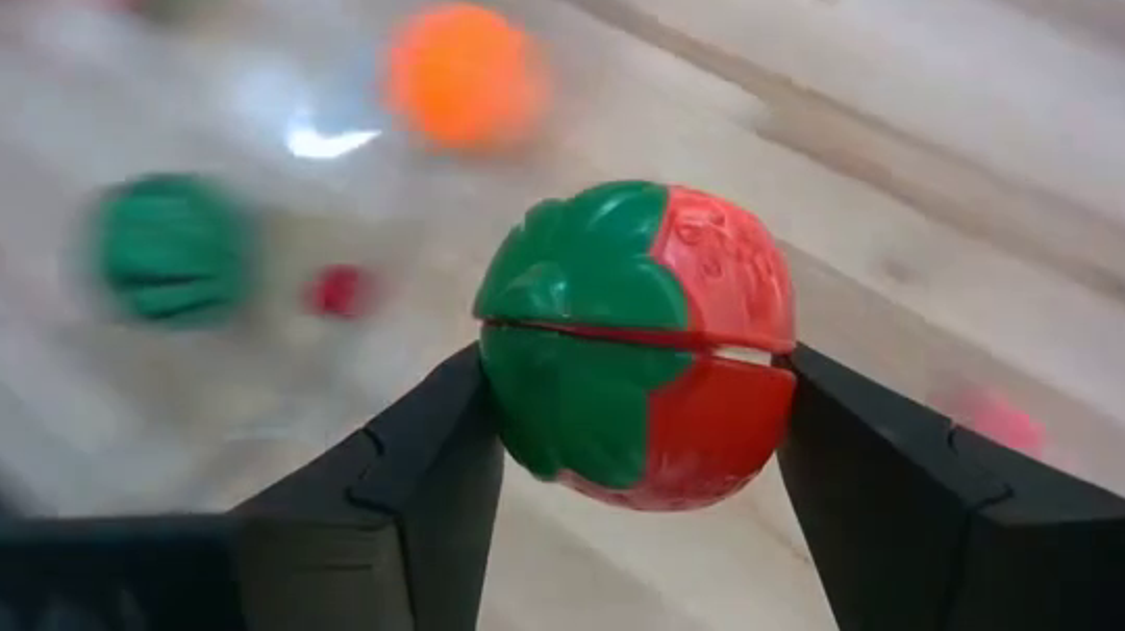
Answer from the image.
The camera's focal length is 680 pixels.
**Measure the width of the red-and-green tomato at <636, 284> from the image.**
It's about 41 millimetres across.

